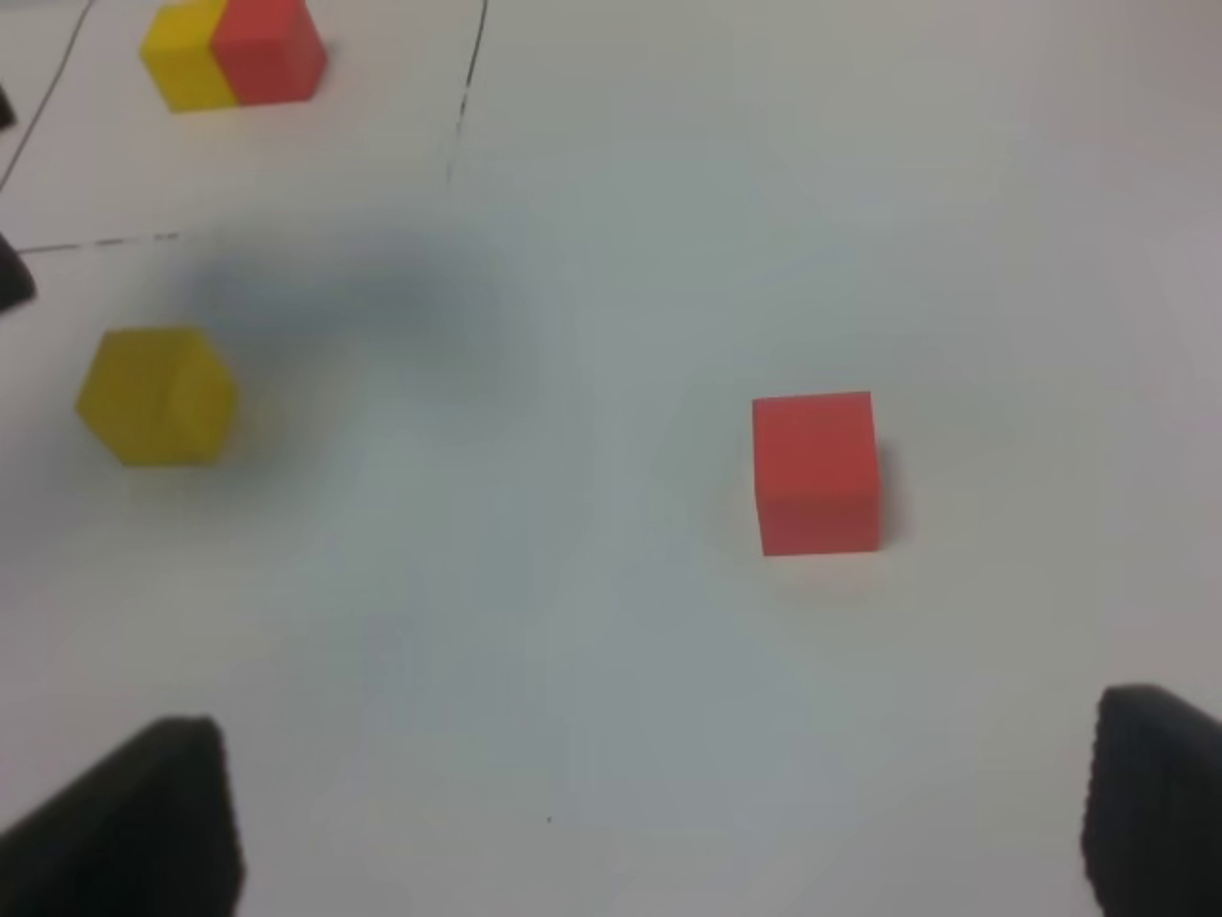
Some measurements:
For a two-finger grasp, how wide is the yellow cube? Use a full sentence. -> The estimated width of the yellow cube is 5.4 cm.
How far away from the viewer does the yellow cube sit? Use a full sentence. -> The distance from the camera to the yellow cube is 39.6 cm.
